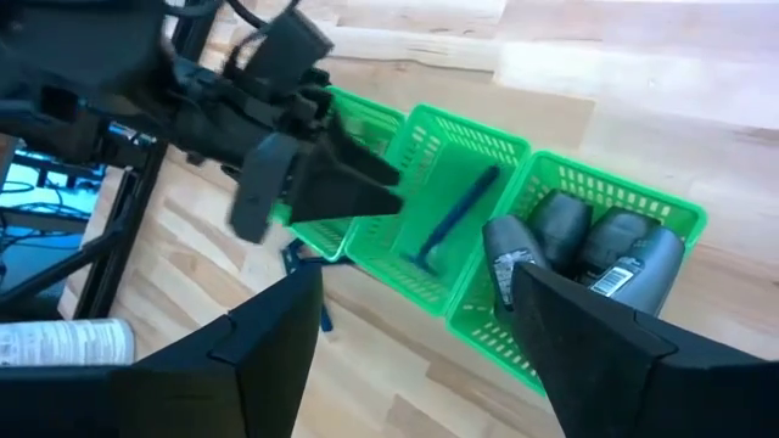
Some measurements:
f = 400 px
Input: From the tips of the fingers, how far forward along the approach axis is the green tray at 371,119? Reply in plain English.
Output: Projected onto the approach axis, the distance from the fingertips to the green tray at 371,119 comes to 31.8 cm.
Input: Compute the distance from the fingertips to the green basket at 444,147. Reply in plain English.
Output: Straight-line range from the fingertips to the green basket at 444,147: 29.3 cm.
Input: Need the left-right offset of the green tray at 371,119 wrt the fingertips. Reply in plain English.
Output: The lateral move that lines the hand up with the green tray at 371,119 is 2.9 cm to the left.
